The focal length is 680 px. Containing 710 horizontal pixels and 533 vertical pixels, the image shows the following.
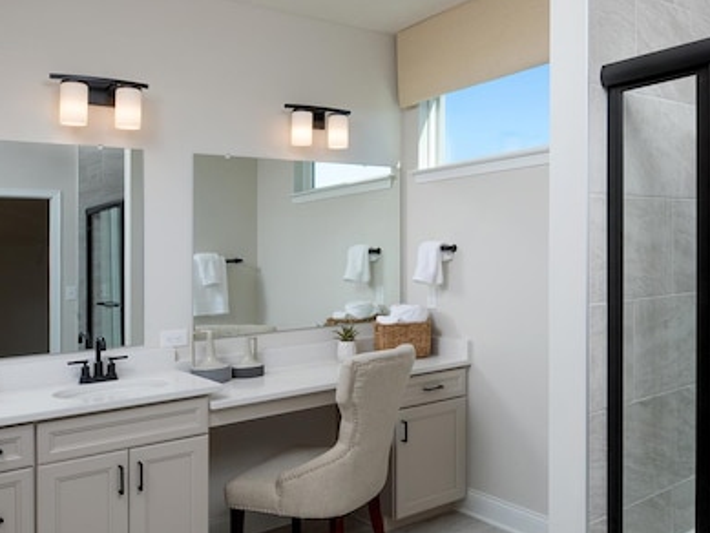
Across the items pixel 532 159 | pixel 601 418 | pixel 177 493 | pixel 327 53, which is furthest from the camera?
pixel 327 53

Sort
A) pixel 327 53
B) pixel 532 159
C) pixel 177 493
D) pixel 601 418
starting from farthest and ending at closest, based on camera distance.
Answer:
pixel 327 53
pixel 532 159
pixel 177 493
pixel 601 418

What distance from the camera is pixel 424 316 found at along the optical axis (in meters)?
3.72

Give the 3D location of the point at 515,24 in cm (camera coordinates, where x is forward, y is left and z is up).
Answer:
(325, -79, 118)

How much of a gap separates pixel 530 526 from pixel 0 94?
10.1ft

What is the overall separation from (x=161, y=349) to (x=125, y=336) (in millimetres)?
176

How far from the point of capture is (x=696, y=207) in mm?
1660

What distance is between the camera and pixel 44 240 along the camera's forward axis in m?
3.10

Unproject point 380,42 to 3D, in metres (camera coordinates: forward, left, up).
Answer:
(4.01, -0.16, 1.32)

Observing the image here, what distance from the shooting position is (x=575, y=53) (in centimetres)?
186

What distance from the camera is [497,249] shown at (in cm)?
345

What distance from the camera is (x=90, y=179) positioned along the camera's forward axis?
124 inches

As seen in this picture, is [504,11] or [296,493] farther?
[504,11]

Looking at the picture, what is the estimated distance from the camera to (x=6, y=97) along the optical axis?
9.84 feet

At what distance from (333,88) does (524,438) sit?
7.10 ft

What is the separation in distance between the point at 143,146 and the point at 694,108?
2.43m

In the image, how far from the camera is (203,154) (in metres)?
3.44

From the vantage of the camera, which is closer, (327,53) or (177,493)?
(177,493)

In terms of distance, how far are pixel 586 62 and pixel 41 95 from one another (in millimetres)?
2337

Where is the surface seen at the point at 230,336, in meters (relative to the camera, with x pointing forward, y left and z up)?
(3.49, 0.62, -0.36)

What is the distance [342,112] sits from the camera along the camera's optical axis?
12.6 feet

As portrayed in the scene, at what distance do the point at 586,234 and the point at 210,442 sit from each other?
7.45 feet

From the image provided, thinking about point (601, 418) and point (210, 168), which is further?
point (210, 168)
